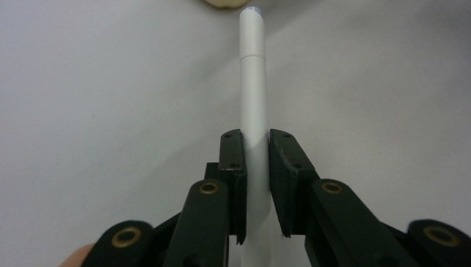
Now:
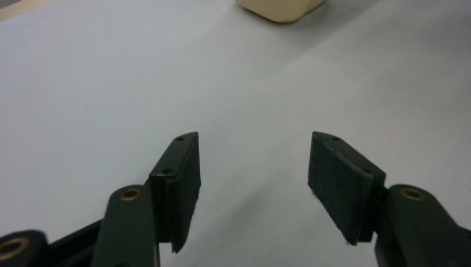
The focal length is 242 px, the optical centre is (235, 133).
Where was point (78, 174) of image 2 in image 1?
out of view
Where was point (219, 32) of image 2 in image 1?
[145, 15]
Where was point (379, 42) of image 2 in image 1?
[334, 43]
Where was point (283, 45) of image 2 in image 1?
[222, 39]
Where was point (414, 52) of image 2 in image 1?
[371, 60]
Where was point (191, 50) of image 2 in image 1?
[107, 39]
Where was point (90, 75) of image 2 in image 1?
out of view
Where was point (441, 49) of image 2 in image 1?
[400, 58]
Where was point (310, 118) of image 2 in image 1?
hidden
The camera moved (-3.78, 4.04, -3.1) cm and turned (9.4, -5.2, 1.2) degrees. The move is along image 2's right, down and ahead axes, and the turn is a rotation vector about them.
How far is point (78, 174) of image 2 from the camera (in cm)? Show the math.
In image 1: out of view, so can't triangulate
Depth ≈ 16.2 cm
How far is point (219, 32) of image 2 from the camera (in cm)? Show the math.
In image 1: (145, 15)
Lens distortion: small
Corrected for the turn = (145, 15) rotated by (-9.4, 5.2, -1.2) degrees = (172, 65)
Disparity in x = 172 − 219 = -47 px
Pixels from centre = 172 − 235 = -63 px
Depth = (focal length × move right − pixels from centre × move ahead) / disparity = (242 × (-3.78) − (-63) × (-3.1)) / (-47) = (-914.76 − 195.3) / (-47) = -1110.06 / (-47) = 23.6 cm
